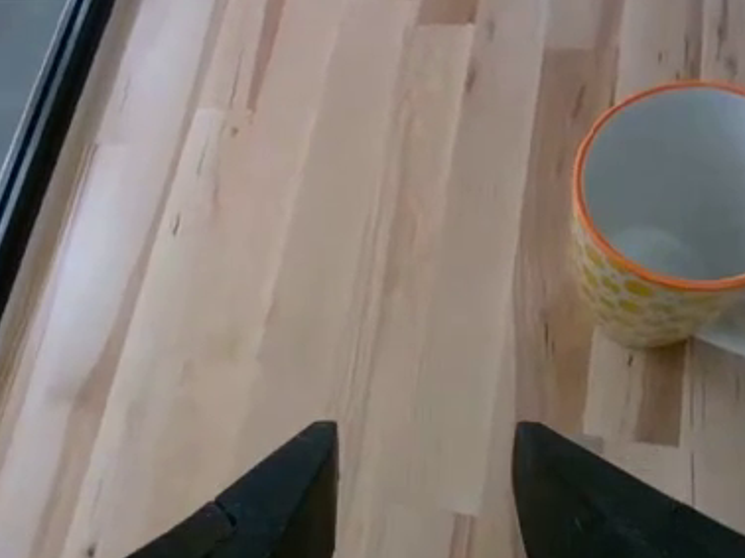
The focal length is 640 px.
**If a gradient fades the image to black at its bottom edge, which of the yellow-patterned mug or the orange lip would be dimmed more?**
the orange lip

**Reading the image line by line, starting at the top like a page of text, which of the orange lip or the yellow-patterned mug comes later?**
the orange lip

